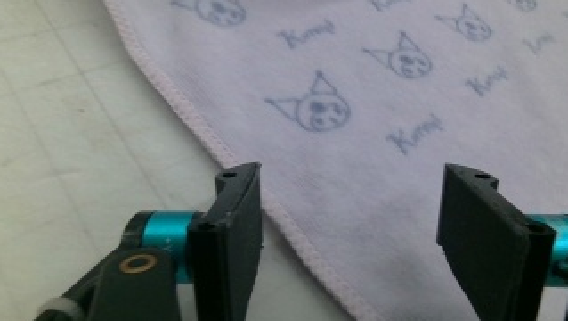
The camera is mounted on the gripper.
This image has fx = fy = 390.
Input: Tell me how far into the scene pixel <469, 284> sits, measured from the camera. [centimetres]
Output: 7.8 centimetres.
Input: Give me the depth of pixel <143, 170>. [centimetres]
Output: 11.9 centimetres.
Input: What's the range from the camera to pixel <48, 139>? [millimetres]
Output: 119 millimetres.
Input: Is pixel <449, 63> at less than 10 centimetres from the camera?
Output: Nope.
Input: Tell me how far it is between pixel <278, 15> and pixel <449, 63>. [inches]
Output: 3.1 inches.
